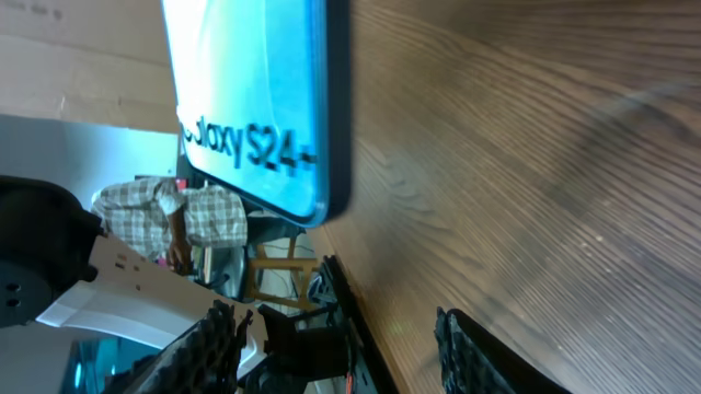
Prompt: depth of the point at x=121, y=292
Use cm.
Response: 28.0

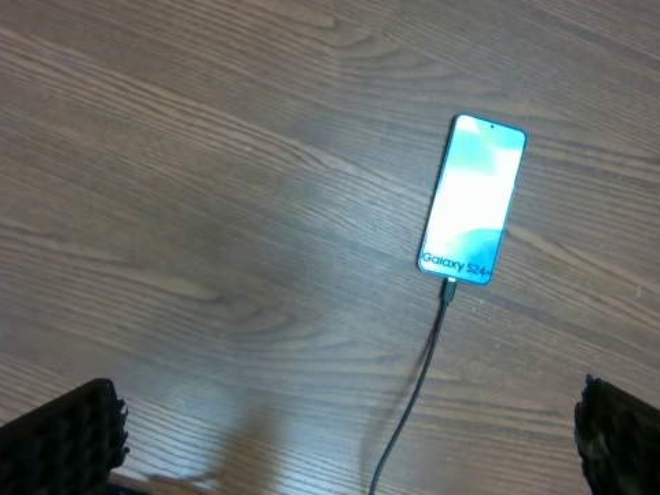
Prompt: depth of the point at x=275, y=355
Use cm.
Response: 43.0

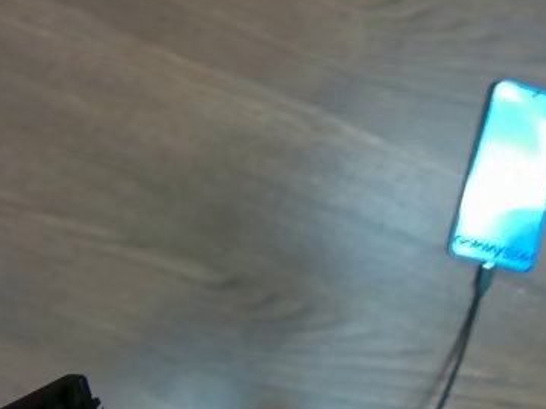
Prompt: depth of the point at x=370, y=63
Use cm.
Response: 42.6

